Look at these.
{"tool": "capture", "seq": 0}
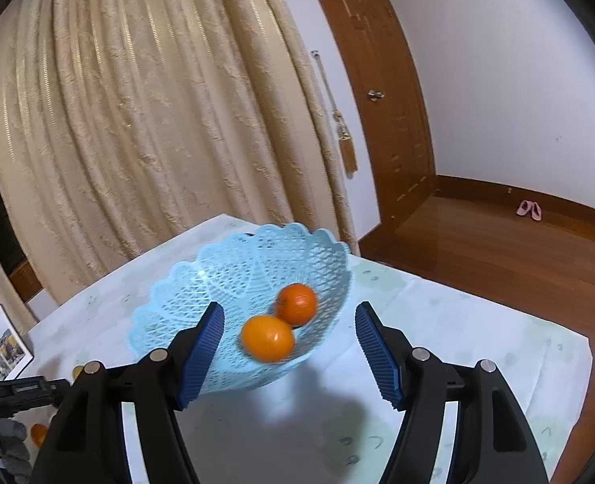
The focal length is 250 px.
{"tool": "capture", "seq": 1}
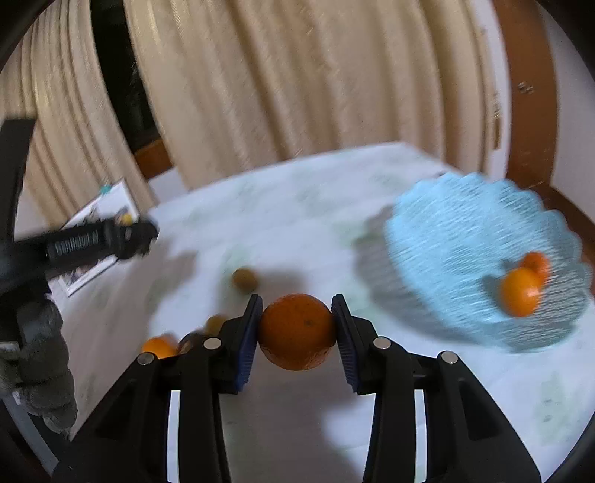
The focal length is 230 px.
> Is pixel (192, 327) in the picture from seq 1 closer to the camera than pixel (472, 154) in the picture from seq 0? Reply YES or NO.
YES
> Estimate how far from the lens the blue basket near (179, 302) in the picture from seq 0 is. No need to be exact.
25 cm
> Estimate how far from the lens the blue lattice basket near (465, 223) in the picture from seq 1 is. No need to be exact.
21 cm
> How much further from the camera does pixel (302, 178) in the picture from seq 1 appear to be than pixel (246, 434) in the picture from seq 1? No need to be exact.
30 cm
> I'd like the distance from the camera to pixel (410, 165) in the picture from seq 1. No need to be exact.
38 cm
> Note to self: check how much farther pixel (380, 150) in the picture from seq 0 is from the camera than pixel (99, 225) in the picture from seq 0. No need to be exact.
83 cm
